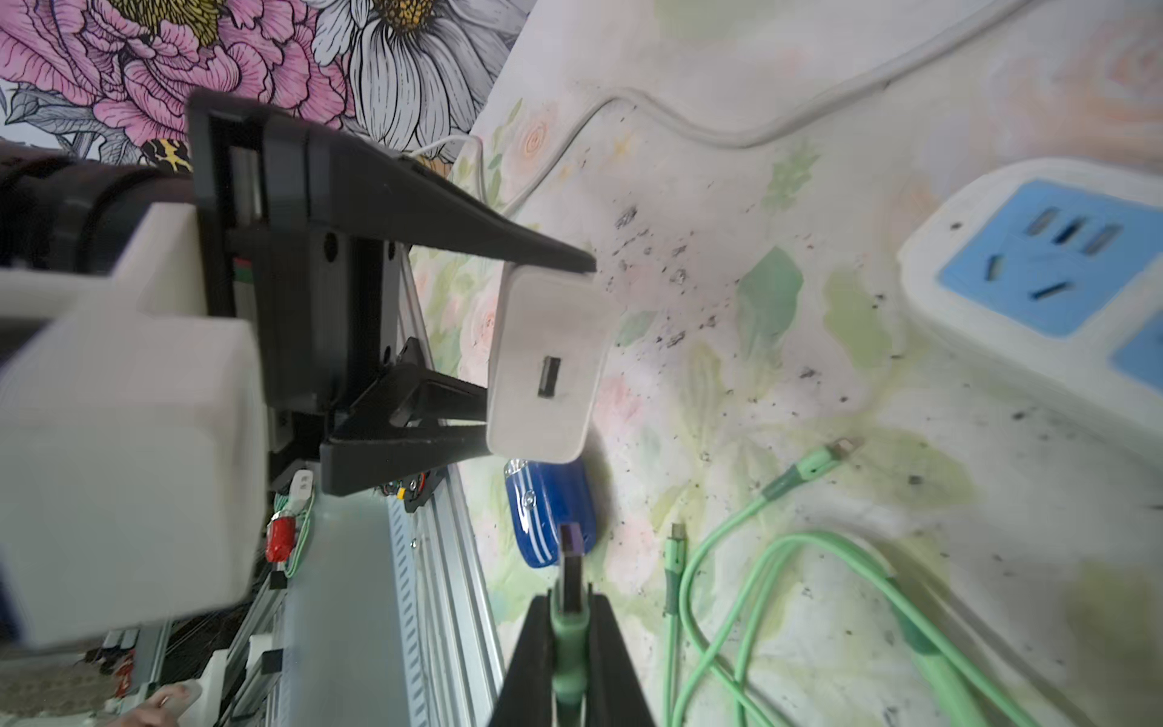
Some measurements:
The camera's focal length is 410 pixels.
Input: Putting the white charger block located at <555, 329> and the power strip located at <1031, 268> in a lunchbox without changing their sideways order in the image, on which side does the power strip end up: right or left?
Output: right
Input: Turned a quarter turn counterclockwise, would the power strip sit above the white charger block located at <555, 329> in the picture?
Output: yes
